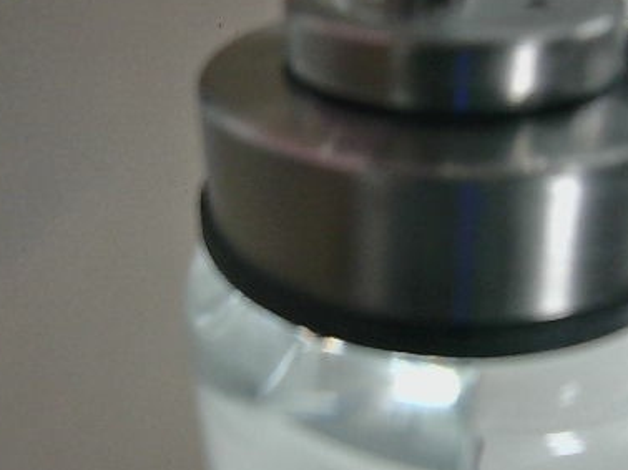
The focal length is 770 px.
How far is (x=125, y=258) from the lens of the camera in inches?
13.89

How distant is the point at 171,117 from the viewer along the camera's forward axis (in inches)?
14.36

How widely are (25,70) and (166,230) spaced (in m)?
0.14

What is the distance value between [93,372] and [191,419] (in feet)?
0.44

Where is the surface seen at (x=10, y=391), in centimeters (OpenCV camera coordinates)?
(-11.3, 5.8, 29.5)

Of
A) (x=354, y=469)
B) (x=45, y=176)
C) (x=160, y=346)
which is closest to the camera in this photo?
(x=354, y=469)

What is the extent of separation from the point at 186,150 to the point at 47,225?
10.7 centimetres

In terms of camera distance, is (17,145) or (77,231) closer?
(17,145)

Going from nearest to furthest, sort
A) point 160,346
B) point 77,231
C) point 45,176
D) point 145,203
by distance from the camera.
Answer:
point 45,176 < point 77,231 < point 145,203 < point 160,346

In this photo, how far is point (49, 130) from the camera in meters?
0.28

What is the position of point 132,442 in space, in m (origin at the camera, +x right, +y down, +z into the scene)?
(-0.093, 0.107, 0.403)

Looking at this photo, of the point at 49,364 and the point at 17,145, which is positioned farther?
the point at 49,364

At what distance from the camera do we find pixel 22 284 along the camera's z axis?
11.28 inches

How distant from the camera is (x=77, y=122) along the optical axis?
29.5 cm

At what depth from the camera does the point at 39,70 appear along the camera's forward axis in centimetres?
26.8

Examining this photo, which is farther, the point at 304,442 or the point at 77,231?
the point at 77,231

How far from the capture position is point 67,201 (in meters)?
0.30

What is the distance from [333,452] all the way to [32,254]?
131 millimetres

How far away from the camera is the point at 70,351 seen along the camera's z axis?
1.078 feet

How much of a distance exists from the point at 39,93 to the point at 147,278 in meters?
0.13

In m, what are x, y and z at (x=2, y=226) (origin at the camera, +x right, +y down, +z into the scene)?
(-0.107, -0.003, 0.269)

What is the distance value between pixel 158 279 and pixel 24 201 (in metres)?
0.12

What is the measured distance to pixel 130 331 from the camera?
374mm
